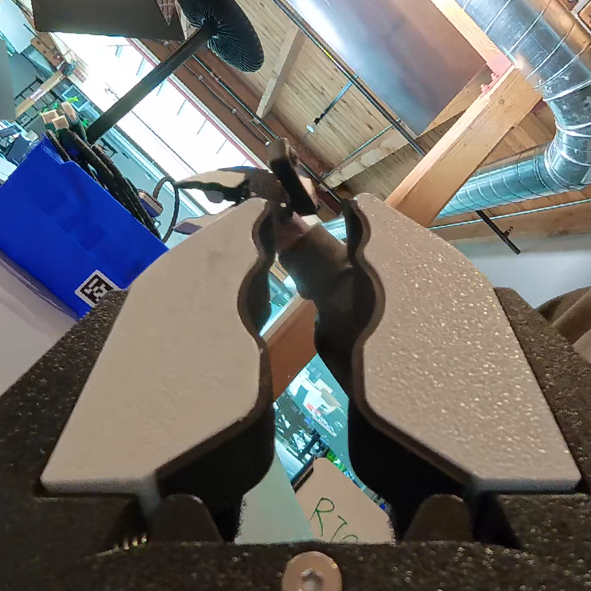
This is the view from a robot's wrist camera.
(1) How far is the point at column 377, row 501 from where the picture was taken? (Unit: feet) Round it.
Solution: It's roughly 3 feet from the lens.
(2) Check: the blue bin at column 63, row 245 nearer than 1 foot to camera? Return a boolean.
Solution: false
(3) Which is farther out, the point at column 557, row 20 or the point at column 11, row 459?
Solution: I think the point at column 557, row 20.
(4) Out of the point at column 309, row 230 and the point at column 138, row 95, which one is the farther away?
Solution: That's the point at column 138, row 95.
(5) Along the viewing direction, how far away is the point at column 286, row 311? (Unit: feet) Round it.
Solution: The point at column 286, row 311 sits about 7 feet away.
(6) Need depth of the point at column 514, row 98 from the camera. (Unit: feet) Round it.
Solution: Around 7 feet.
